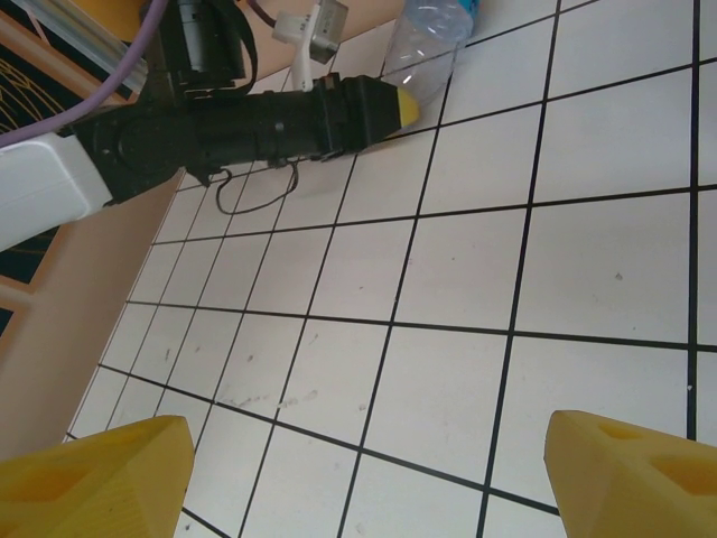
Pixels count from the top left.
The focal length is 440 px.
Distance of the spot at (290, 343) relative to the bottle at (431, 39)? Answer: About 35.7 cm
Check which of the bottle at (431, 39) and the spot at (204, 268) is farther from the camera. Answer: The spot at (204, 268)
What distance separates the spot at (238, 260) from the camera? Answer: About 54.2 cm
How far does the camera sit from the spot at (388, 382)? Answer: About 34.2 cm
